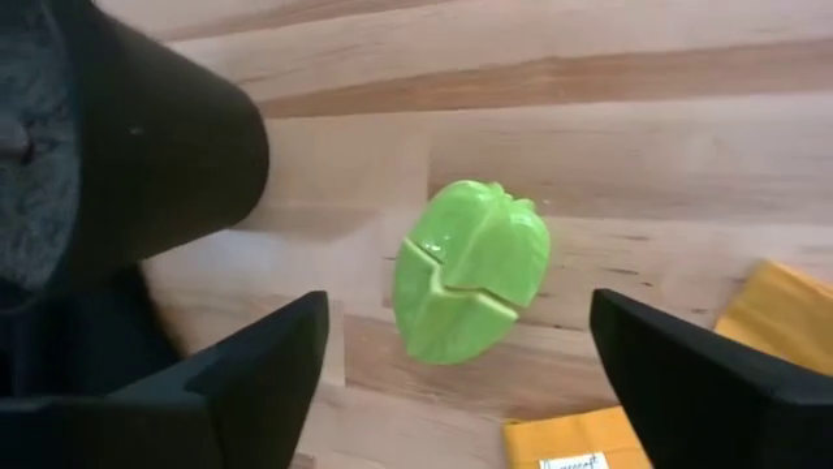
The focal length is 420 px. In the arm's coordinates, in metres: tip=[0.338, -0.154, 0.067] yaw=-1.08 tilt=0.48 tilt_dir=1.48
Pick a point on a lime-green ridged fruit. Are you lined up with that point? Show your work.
Lime-green ridged fruit: at (473, 258)
Where the gripper would land: (501, 278)
Error right in the image ≈ -0.009 m
Error up in the image ≈ 0.007 m
Image right, in the arm's axes = (cos(yaw), sin(yaw)) = (cos(-1.08), sin(-1.08)) = (0.471, -0.882)
Image up, in the arm's axes = (-sin(yaw), cos(yaw)) = (0.882, 0.471)
Move = error right × image right + error up × image up = -0.009 × (0.471, -0.882) + 0.007 × (0.882, 0.471) = (0.002, 0.011) m
Target = tip + move = (0.338, -0.154) + (0.002, 0.011) = (0.340, -0.143) m
Distance to move = √(0.002² + 0.011²) = 0.011 m
Lined up (within 0.02 m)? 0.011 < 0.02, so yes
